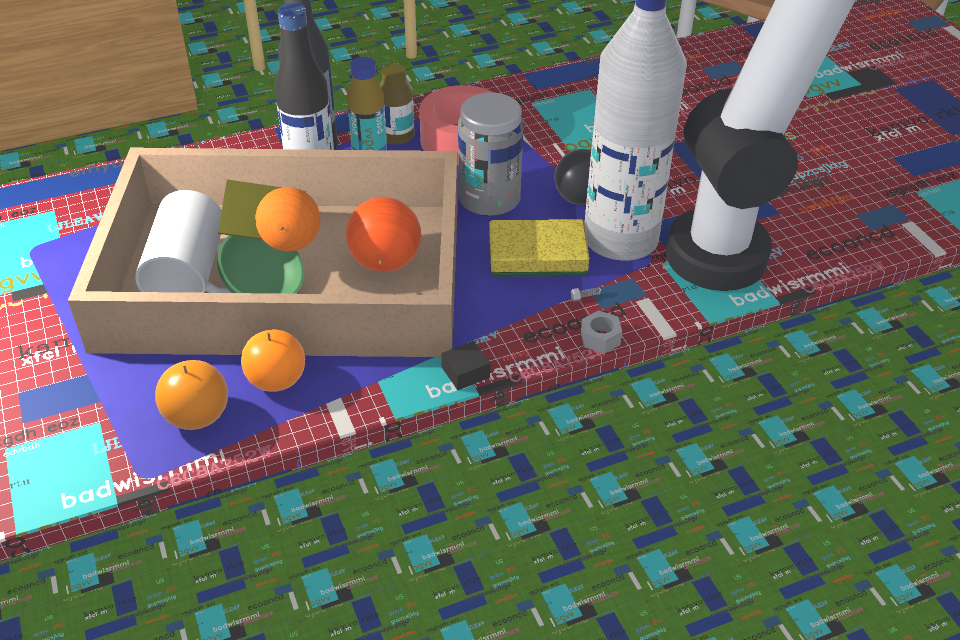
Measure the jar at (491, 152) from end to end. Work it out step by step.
Actual span: about 14.1 cm
Opposite edges: (491, 93), (491, 215)
Apparent span = 215 - 93 = 122 px
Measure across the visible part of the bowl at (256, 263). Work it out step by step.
Actual span: about 9.2 cm
Opposite edges: (217, 263), (303, 265)
Apparent span = sqrt((303 - 217)^2 + (265 - 263)^2) = 86 px
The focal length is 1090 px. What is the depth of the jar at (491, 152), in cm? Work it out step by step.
Distance from the camera = focal length * actual span / apparent span = 1090 * 14.1 / 122 = 126.0 cm
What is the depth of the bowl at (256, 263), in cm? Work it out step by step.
Distance from the camera = focal length * actual span / apparent span = 1090 * 9.2 / 86 = 116.6 cm
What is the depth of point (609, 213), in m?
1.201
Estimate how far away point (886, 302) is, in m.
2.108
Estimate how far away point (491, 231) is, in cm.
123.5
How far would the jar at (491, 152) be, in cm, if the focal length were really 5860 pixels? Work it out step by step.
Distance from the camera = focal length * actual span / apparent span = 5860 * 14.1 / 122 = 677.3 cm
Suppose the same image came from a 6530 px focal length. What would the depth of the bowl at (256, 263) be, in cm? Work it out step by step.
Distance from the camera = focal length * actual span / apparent span = 6530 * 9.2 / 86 = 698.6 cm
